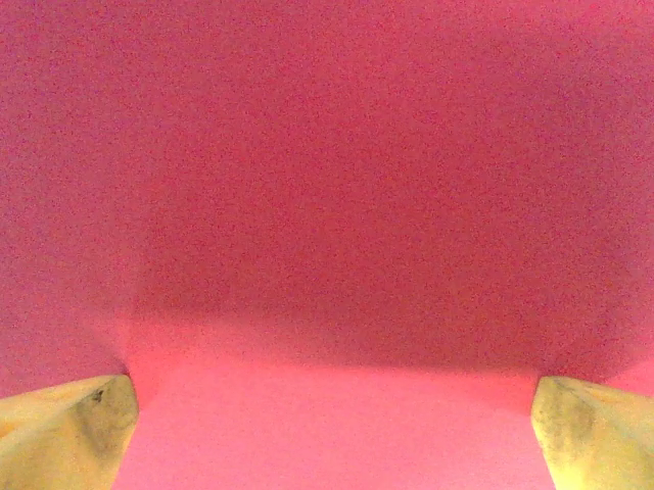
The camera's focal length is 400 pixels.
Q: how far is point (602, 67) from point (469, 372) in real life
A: It's about 0.064 m.
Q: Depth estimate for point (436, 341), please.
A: Approximately 0.086 m.
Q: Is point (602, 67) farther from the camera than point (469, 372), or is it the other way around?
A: That would be point (469, 372).
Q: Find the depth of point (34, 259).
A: Close to 0.080 m.
